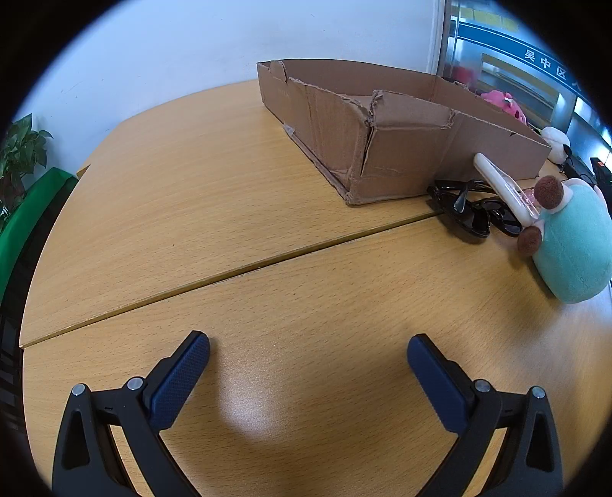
viewer distance to the wooden table at (x=230, y=214): 16.6 cm
lens-to-point at (x=390, y=214) distance: 16.7 cm
nearer to lens (the point at (x=293, y=276) / the point at (x=221, y=176)): the point at (x=293, y=276)
the point at (x=448, y=276) depth from viewpoint: 13.5 cm
